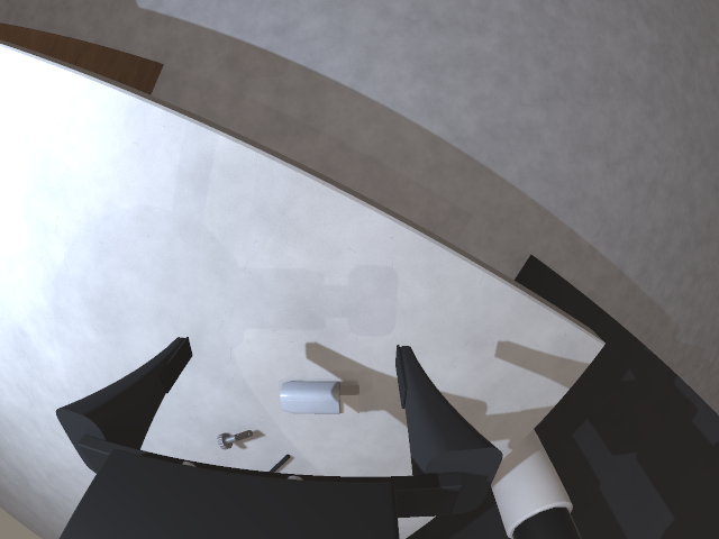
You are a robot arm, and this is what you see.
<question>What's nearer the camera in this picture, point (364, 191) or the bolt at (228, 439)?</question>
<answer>bolt at (228, 439)</answer>
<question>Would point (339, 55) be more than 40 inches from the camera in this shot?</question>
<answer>no</answer>
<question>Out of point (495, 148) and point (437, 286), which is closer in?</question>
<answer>point (437, 286)</answer>
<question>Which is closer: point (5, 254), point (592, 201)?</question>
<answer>point (5, 254)</answer>
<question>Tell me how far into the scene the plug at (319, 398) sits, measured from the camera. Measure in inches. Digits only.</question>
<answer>9.1</answer>
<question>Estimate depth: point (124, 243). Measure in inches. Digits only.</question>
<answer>8.3</answer>
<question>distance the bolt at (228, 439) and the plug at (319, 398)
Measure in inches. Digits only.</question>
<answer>4.1</answer>
